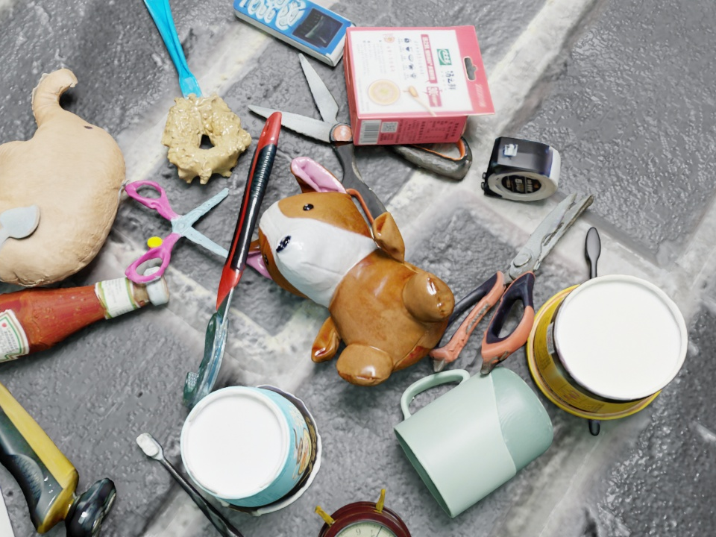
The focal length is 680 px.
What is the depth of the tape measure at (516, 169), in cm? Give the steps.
Edge pixels: (483, 176), (559, 176)
Physical size across the line of sight ≈ 7.0 cm
Size in the image = 559 − 483 = 76 px
Depth = focal length × physical size ÷ size in the image = 680 × 7.0 ÷ 76 = 62.6 cm
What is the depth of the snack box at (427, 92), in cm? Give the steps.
Edge pixels: (345, 84), (489, 84)
Physical size across the line of sight ≈ 13.7 cm
Size in the image = 489 − 345 = 144 px
Depth = focal length × physical size ÷ size in the image = 680 × 13.7 ÷ 144 = 64.7 cm
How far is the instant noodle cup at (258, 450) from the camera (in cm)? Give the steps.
Edge pixels: (180, 450), (321, 450)
Physical size across the line of sight ≈ 11.1 cm
Size in the image = 321 − 180 = 141 px
Depth = focal length × physical size ÷ size in the image = 680 × 11.1 ÷ 141 = 53.5 cm
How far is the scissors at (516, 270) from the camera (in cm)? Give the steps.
Edge pixels: (592, 195), (433, 370)
Physical size across the line of sight ≈ 20.7 cm
Size in the image = √((592 − 433)² + (370 − 195)²) = 236 px
Depth = focal length × physical size ÷ size in the image = 680 × 20.7 ÷ 236 = 59.6 cm
